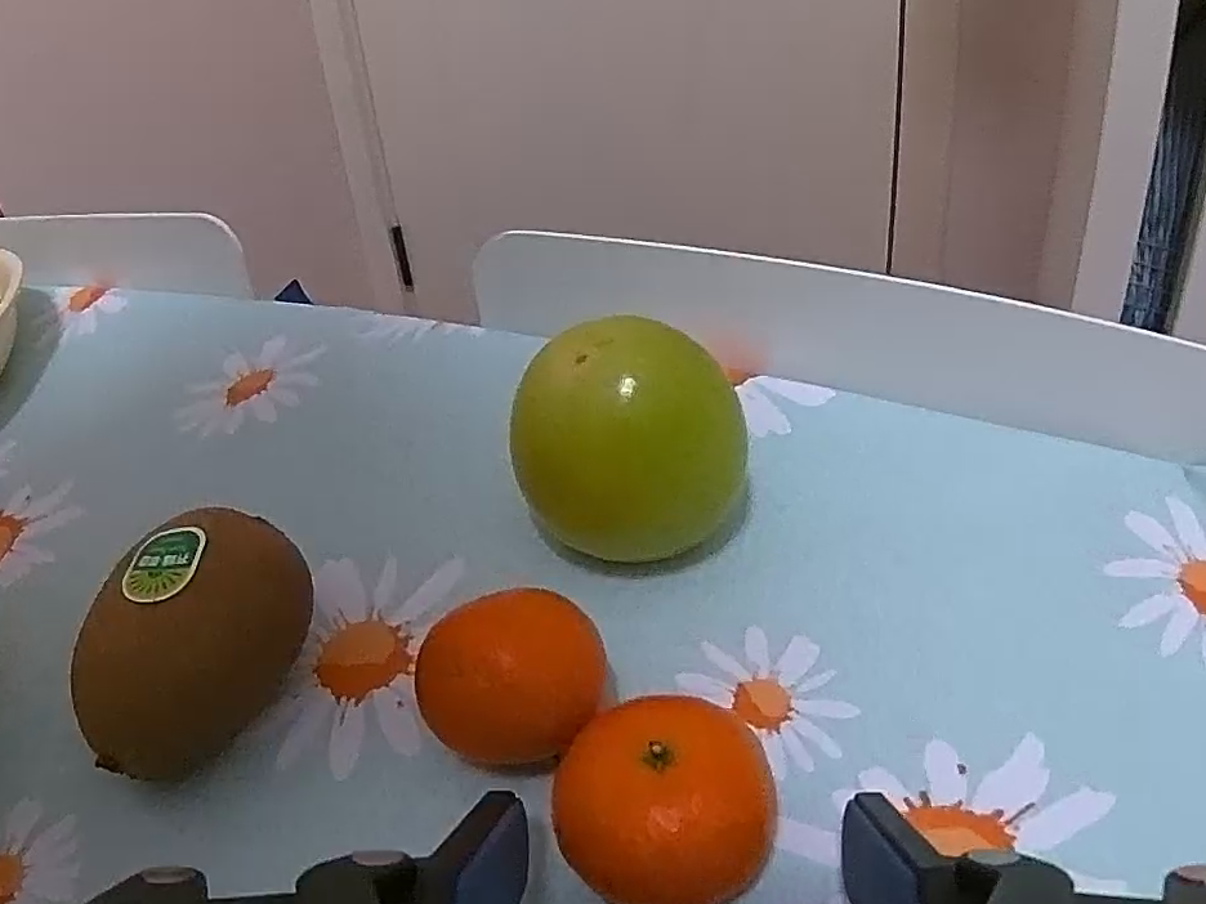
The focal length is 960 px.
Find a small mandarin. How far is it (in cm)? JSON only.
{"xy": [666, 804], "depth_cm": 14.9}
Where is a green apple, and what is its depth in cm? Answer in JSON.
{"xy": [628, 439], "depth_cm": 19.4}
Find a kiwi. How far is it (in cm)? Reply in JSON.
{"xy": [190, 639], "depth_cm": 17.2}
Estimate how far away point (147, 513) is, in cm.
24.9
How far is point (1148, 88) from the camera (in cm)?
23.0
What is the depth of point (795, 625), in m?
0.21
